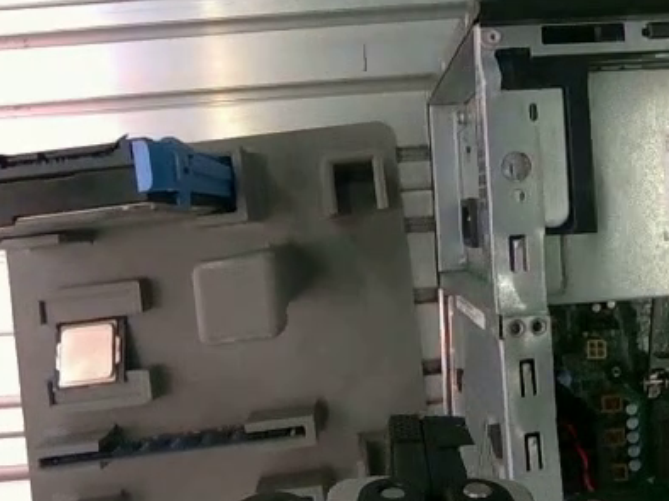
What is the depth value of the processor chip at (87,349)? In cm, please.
~35.5 centimeters
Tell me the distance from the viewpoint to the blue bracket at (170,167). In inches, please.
~8.7 inches
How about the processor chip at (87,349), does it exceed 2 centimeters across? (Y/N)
Y
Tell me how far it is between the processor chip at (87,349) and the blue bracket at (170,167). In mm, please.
~183 millimeters
